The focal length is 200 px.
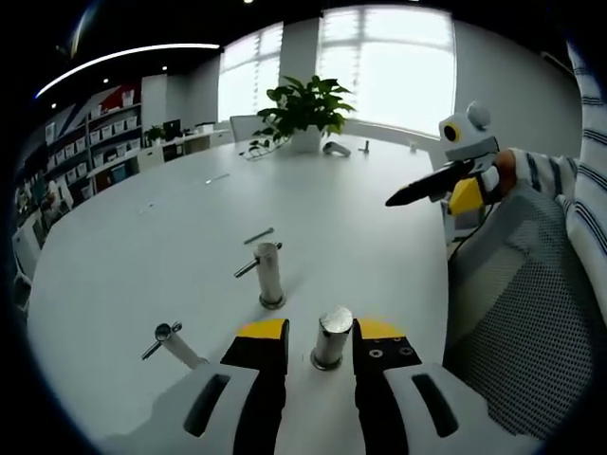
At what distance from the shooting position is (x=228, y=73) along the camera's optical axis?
279.0cm

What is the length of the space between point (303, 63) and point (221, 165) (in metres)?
2.54

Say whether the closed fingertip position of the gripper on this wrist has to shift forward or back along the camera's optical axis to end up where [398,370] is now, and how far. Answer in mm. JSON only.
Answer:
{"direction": "back", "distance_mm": 58}

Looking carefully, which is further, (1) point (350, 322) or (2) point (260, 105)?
(2) point (260, 105)

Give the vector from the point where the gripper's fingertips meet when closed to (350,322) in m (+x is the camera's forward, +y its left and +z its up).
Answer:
(-0.011, -0.015, 0.007)

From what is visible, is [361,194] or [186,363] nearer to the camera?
[186,363]

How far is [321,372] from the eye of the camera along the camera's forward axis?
0.13 meters

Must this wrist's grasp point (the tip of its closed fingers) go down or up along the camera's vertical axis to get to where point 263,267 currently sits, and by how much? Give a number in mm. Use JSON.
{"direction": "up", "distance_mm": 30}

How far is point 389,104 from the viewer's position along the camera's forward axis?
192.1 cm

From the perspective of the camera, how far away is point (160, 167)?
0.70 metres

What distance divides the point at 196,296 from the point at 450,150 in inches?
14.53

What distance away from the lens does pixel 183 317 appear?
0.511 feet

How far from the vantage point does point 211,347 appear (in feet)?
0.45

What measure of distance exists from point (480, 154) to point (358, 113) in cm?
242.5

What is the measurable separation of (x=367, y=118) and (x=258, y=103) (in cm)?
194.7

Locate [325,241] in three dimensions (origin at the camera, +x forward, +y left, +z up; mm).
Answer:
(284, -12, -13)

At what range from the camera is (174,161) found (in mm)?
773

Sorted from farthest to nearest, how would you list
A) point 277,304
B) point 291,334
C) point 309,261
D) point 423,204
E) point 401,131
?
1. point 401,131
2. point 423,204
3. point 309,261
4. point 277,304
5. point 291,334

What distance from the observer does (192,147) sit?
9.335 ft

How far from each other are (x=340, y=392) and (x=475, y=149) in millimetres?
296

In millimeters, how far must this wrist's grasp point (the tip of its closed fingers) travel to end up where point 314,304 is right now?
76

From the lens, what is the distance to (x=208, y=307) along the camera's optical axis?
17.2cm

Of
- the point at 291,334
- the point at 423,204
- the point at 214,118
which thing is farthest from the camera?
the point at 214,118

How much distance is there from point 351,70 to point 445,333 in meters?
2.76

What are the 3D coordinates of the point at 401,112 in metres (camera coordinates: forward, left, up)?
(1.900, -0.994, 1.407)

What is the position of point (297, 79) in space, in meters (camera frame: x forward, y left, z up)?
(2.216, 0.280, 2.157)

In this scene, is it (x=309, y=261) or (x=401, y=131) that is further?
(x=401, y=131)
